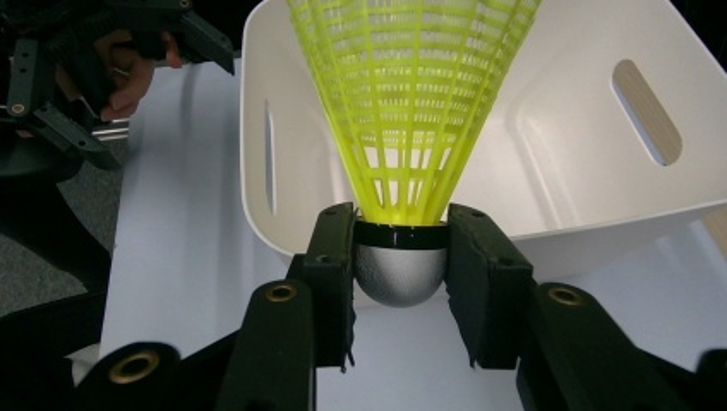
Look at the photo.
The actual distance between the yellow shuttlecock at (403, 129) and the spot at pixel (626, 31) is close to 26.4cm.
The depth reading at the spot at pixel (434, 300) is 29.4cm.
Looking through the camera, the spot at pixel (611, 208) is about 27.9cm away.
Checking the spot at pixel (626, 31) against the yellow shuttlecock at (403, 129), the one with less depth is the yellow shuttlecock at (403, 129).
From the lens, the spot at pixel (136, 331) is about 28.5cm away.
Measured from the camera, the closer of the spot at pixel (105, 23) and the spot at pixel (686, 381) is the spot at pixel (686, 381).
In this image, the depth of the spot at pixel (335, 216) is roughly 9.7cm.
